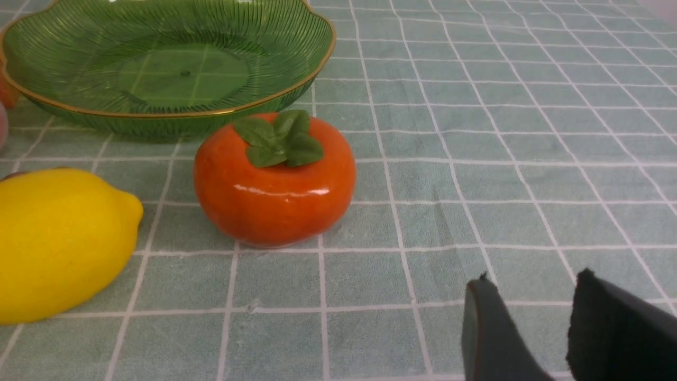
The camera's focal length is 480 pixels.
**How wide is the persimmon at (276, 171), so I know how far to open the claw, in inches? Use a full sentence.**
The physical width of the persimmon at (276, 171) comes out to 3.4 in.

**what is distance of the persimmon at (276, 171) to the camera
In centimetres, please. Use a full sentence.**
The depth of the persimmon at (276, 171) is 24.3 cm.

